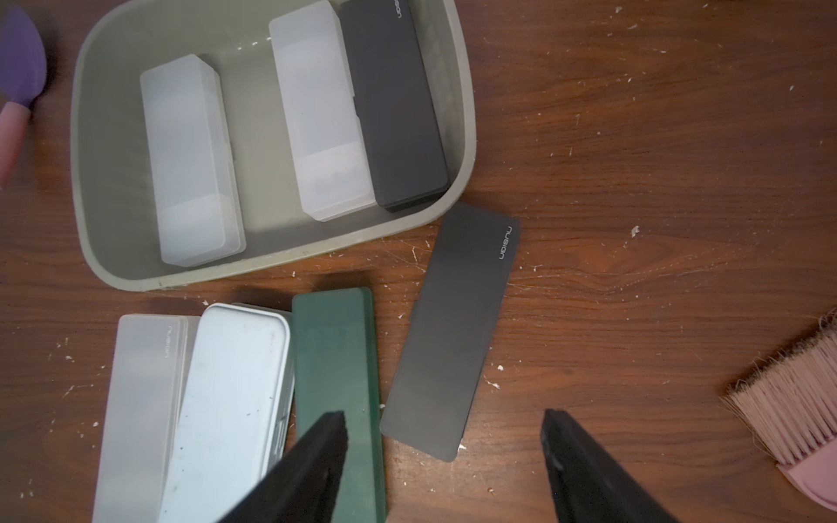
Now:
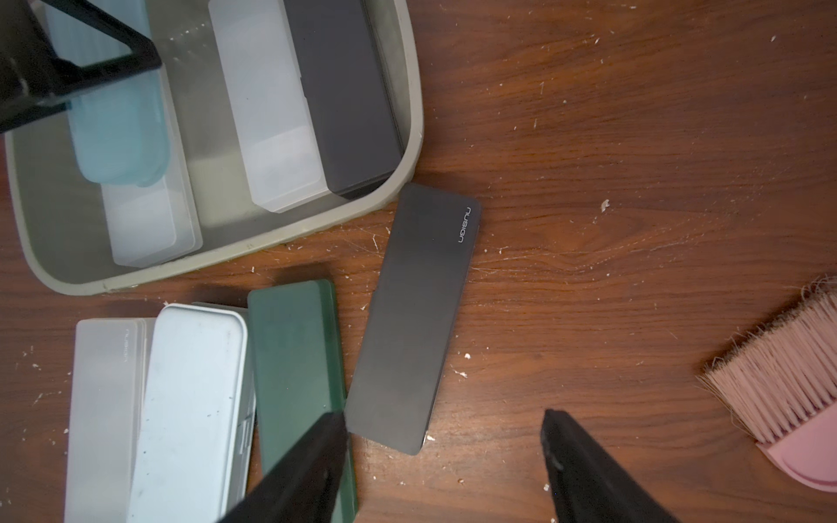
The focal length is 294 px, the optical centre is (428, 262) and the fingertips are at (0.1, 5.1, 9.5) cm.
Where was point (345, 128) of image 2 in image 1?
[395, 146]
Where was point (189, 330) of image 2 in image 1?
[233, 330]
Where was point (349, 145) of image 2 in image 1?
[399, 162]
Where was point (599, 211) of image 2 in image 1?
[629, 236]
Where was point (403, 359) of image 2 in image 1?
[442, 367]
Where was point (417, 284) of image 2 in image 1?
[458, 296]
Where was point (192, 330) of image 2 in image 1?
[236, 329]
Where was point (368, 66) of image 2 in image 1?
[420, 91]
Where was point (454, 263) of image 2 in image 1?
[494, 277]
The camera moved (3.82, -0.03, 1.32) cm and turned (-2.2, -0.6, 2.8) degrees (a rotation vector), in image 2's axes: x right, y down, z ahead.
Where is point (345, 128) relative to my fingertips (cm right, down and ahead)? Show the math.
Same point in image 1: (395, 146)
Lens distortion: small
Corrected for the turn = (395, 146) rotated by (2.2, 0.6, -2.8) degrees = (392, 135)
Shift in x = 392 − 345 = 47 px
Pixels from centre = 392 − 428 = -36 px
Depth = (focal length × move right − pixels from centre × move ahead) ÷ shift = (294 × 3.82 − (-36) × 1.32) ÷ 47 = (1123.08 − (-47.52)) ÷ 47 = 1170.6 ÷ 47 = 24.9 cm
Right of the camera ≈ -7.1 cm
Down from the camera ≈ -10.7 cm
Offset = (right, down, depth) − fingertips = (-7.1, -10.7, 24.9) − (0.1, 5.1, 9.5) = (-7.2, -15.8, 15.4) cm
Would closing now pinch that exact spot? no
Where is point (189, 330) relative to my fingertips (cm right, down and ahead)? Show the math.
Same point in image 1: (233, 330)
Lens distortion: small
Corrected for the turn = (233, 330) rotated by (2.2, 0.6, -2.8) degrees = (242, 327)
Shift in x = 242 − 189 = 53 px
Pixels from centre = 242 − 428 = -186 px
Depth = (focal length × move right − pixels from centre × move ahead) ÷ shift = (294 × 3.82 − (-186) × 1.32) ÷ 53 = (1123.08 − (-245.52)) ÷ 53 = 1368.6 ÷ 53 = 25.8 cm
Right of the camera ≈ -21.1 cm
Down from the camera ≈ 5.6 cm
Offset = (right, down, depth) − fingertips = (-21.1, 5.6, 25.8) − (0.1, 5.1, 9.5) = (-21.2, 0.5, 16.3) cm
Would closing now pinch that exact spot? no
